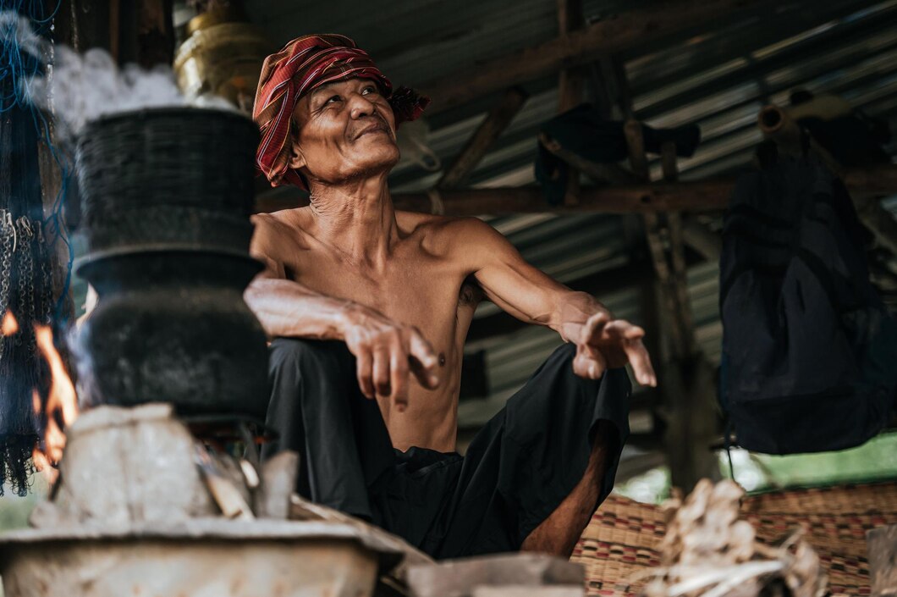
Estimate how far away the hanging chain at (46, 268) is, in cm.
403.9
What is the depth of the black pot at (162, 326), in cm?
227.3
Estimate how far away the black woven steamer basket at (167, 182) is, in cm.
232.0
